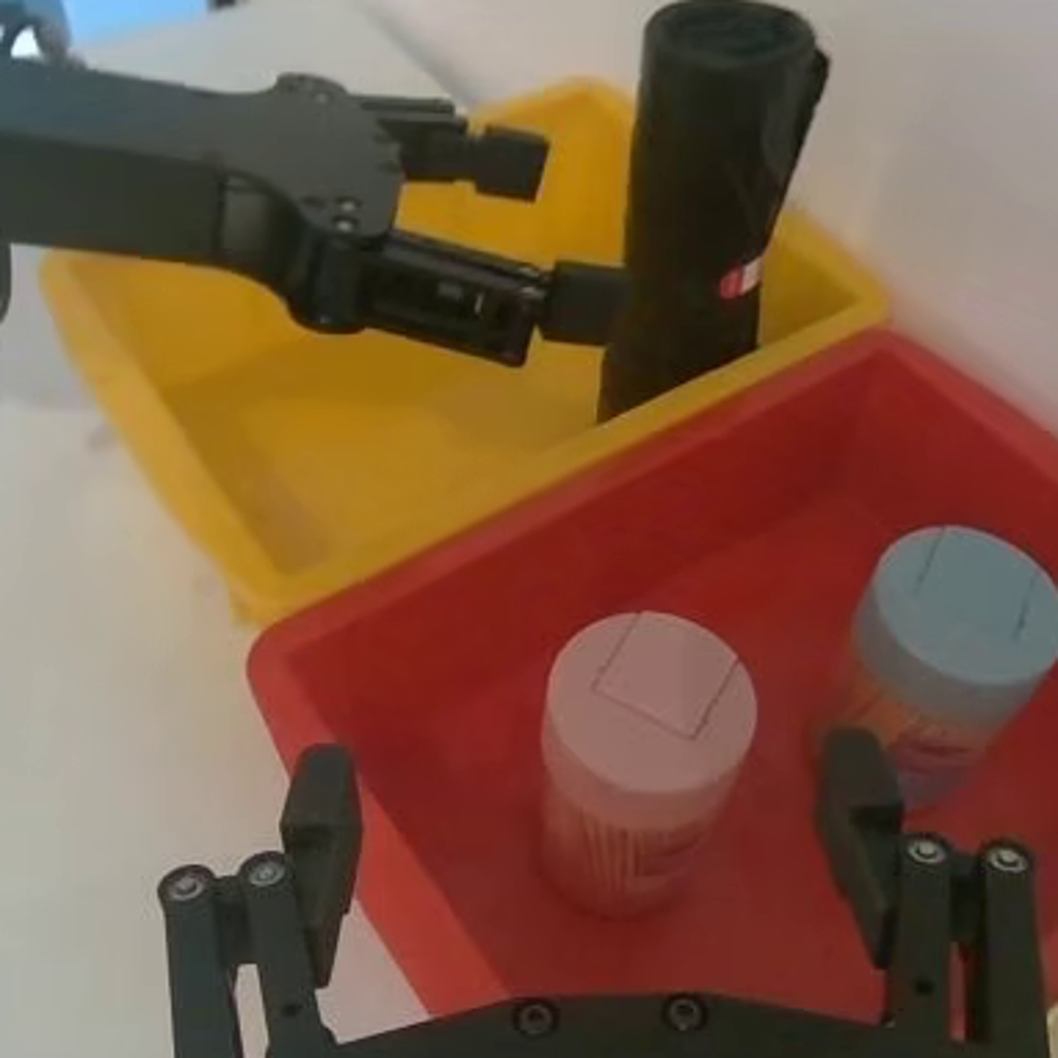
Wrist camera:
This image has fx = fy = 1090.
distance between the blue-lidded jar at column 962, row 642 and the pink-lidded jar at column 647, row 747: 86 mm
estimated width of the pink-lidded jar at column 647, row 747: 45 mm
